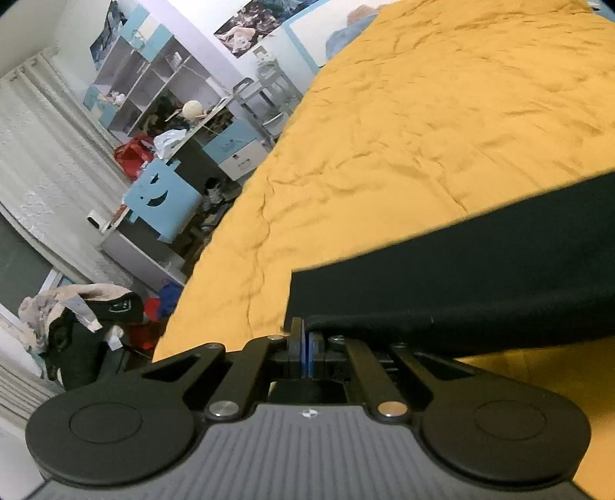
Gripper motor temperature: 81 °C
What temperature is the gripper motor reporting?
81 °C

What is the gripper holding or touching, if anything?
It seems to be gripping the edge of a piece of black fabric.

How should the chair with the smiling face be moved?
Lift it by its backrest and seat.

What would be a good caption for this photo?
A gripper works with dark cloth on a yellow-covered bed in a cluttered bedroom.

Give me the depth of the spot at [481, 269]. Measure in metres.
Along the camera's viewing axis, the spot at [481, 269] is 0.26 m out.

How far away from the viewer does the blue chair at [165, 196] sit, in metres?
From the lens, the blue chair at [165, 196] is about 1.59 m away.

